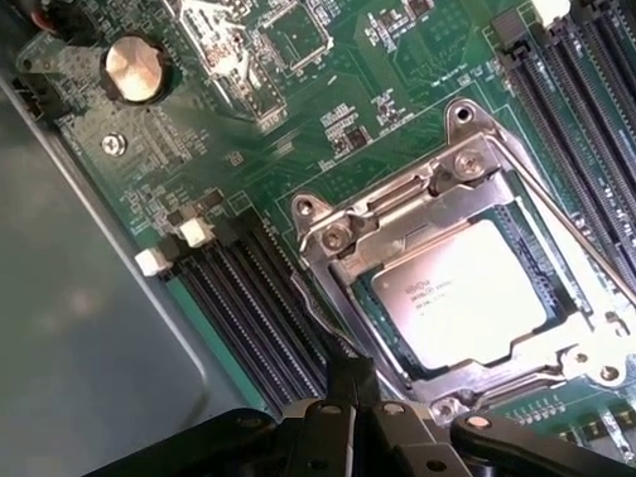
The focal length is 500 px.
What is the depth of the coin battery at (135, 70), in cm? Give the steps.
Actual size ≈ 2.1 cm
Opposite edges: (135, 35), (135, 104)
Apparent size = 104 - 35 = 69 px
Distance from the camera = focal length * actual size / apparent size = 500 * 2.1 / 69 = 15.2 cm
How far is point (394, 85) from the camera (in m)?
0.146
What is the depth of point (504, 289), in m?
0.149
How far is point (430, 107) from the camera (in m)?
0.146
